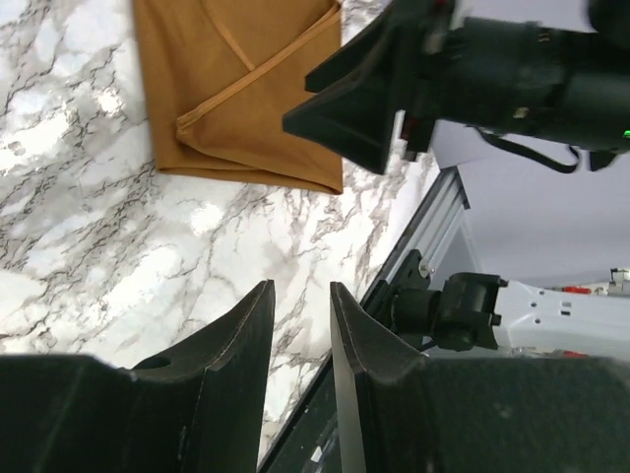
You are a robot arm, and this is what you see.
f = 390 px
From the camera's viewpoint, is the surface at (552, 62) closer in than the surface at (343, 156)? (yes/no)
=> Yes
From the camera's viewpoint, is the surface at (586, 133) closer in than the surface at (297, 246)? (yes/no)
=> Yes
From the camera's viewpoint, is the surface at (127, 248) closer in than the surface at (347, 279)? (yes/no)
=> Yes
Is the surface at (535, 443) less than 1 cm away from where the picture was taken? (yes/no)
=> No
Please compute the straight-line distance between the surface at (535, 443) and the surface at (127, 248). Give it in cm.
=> Approx. 29.8 cm
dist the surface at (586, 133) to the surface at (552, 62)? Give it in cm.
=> Approx. 4.2 cm
